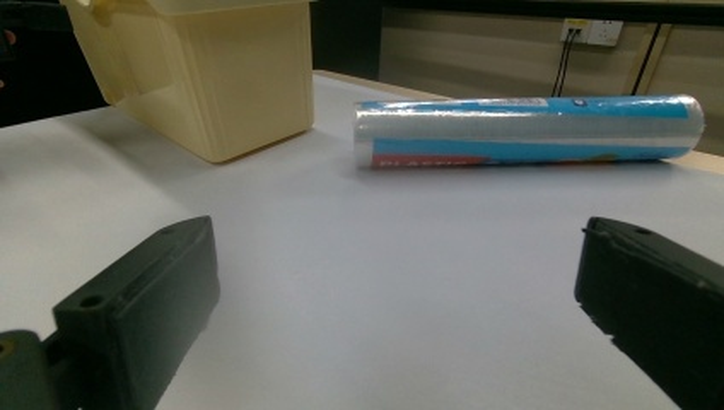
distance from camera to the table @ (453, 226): 11 in.
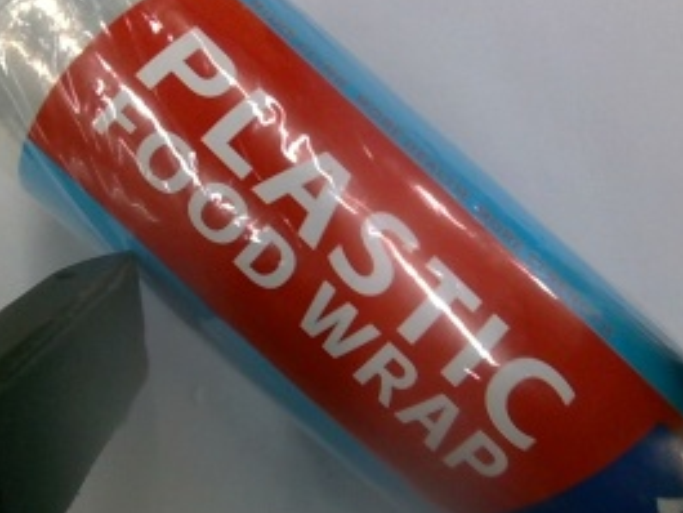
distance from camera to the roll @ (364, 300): 3 in.
